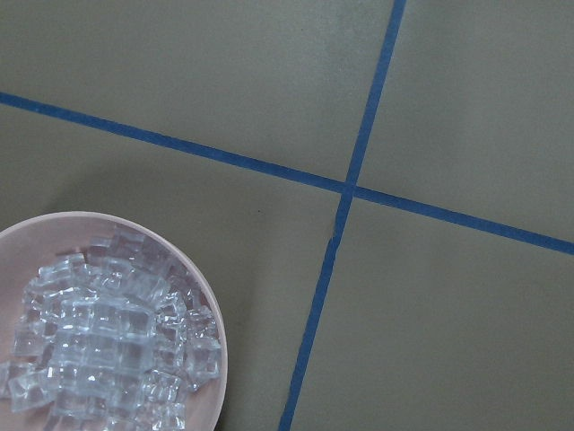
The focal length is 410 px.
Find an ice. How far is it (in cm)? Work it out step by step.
Pixel: (29, 394)
Edges: (25, 373), (33, 407)
Apparent size = sqrt((33 - 25)**2 + (407 - 373)**2) = 35 px
Physical size ~ 2.5 cm
Distance = focal length * physical size / apparent size = 410 * 2.5 / 35 = 29.3 cm
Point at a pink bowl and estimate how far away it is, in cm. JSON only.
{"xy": [30, 244], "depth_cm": 30.2}
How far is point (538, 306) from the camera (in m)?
0.360
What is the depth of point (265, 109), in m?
0.369
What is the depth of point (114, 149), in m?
0.373
